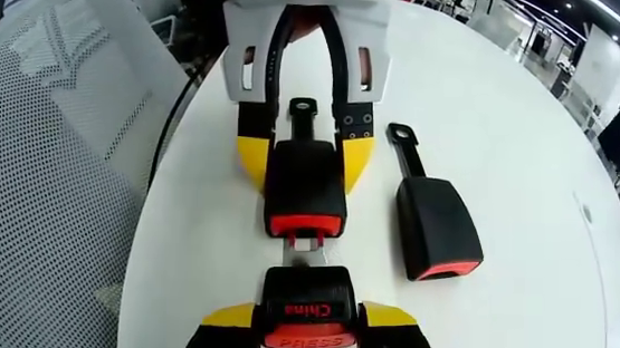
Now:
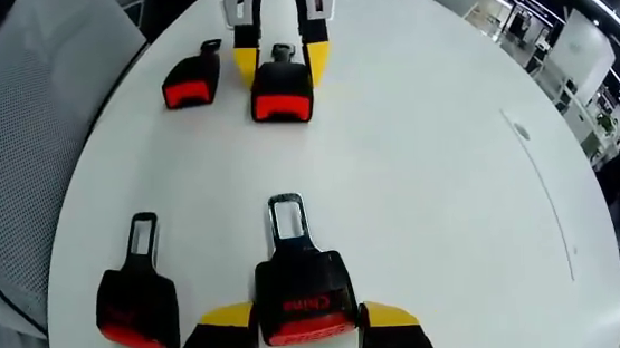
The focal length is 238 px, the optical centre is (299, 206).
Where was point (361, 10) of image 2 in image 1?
[434, 54]
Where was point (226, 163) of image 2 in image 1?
hidden
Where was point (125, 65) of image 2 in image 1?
[164, 114]
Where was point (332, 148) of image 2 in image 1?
[471, 298]
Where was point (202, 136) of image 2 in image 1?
hidden
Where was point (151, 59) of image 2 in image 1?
[200, 109]
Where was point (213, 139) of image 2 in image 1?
hidden
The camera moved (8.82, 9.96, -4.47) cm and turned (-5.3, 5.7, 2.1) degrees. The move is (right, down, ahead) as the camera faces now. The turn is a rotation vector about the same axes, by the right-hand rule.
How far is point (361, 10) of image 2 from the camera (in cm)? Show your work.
In image 1: (434, 54)
Lens distortion: too large to triangulate
Depth by eye ≈ 39.8 cm
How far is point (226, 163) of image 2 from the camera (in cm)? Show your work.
In image 1: hidden, so can't triangulate
Depth by eye ≈ 17.8 cm
